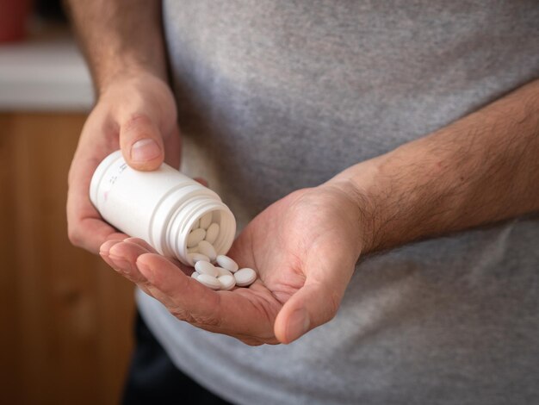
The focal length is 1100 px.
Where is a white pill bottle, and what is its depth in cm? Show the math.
Pixel: (158, 206)
Opposite edges: (91, 180), (232, 235)
Size in pixels = sqrt((232 - 91)**2 + (235 - 180)**2) = 151 px
Real size ~ 8.8 cm
Depth = focal length * real size / size in pixels = 1100 * 8.8 / 151 = 64.1 cm
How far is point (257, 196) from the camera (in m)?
0.726
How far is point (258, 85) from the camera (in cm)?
70.1
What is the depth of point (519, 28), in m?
0.658
